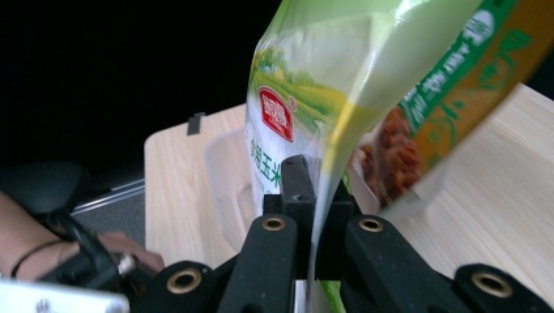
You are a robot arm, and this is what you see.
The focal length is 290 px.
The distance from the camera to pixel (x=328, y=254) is 3.1in.
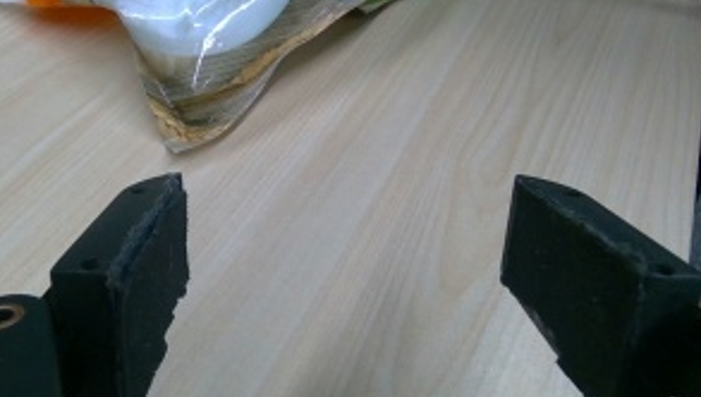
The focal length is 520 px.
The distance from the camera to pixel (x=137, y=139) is 7.8in.
